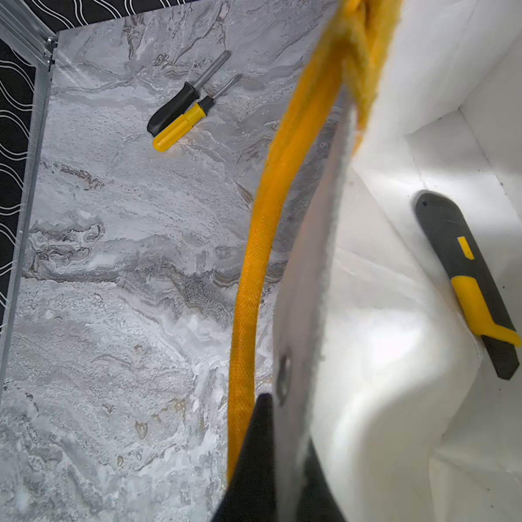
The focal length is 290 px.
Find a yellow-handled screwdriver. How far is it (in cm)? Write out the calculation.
Location: (175, 131)
Opposite edges: (154, 148), (241, 74)
Apparent size = sqrt((241 - 154)^2 + (148 - 74)^2) = 114 px
True size: about 14.0 cm
Depth = focal length * true size / apparent size = 290 * 14.0 / 114 = 35.6 cm
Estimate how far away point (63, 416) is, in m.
0.318
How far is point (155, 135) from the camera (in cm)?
36.7
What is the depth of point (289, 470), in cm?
6.3
